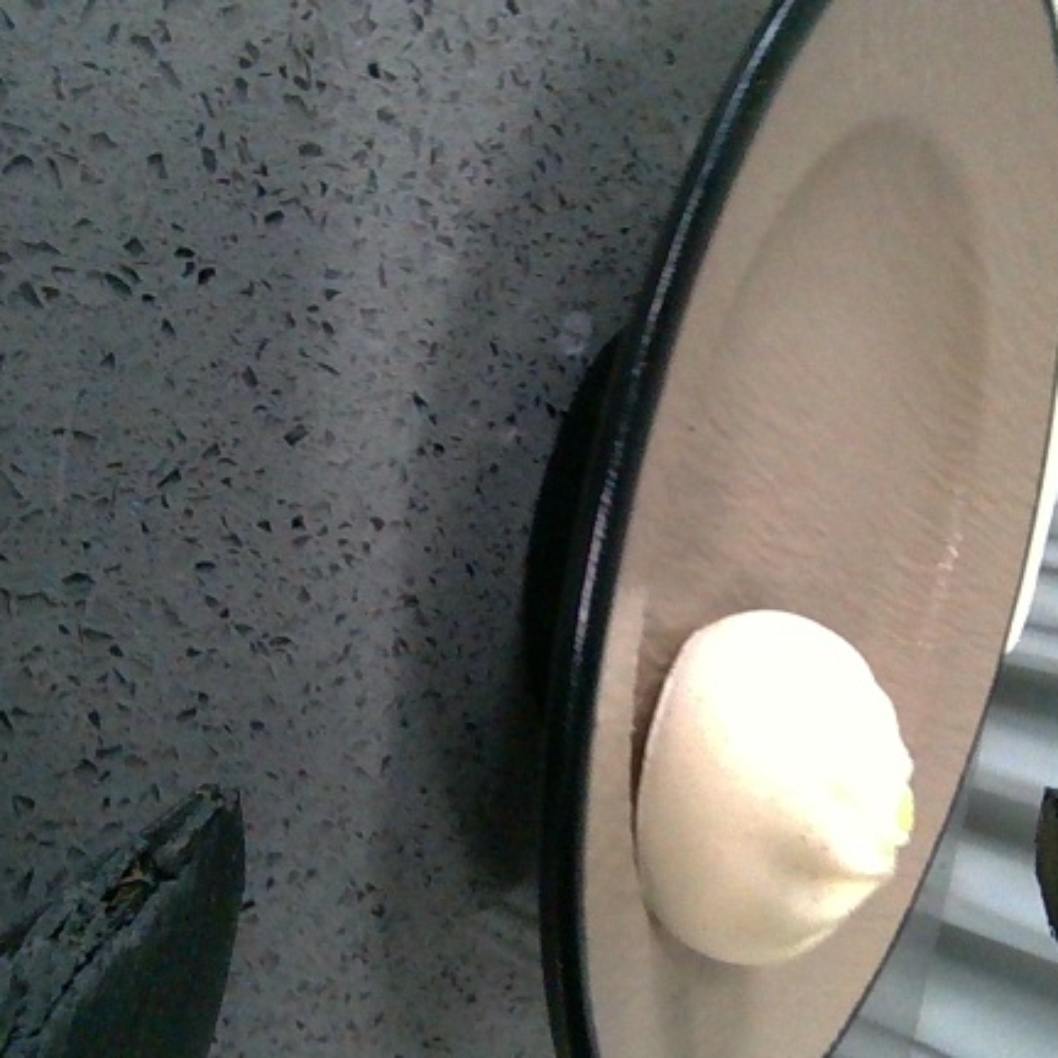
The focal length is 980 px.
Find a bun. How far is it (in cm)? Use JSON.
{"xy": [777, 784], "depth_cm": 14.0}
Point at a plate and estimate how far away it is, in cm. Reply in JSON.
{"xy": [836, 371], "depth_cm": 20.5}
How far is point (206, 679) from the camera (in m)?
0.12
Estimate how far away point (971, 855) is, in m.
0.64
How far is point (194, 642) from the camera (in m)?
0.12
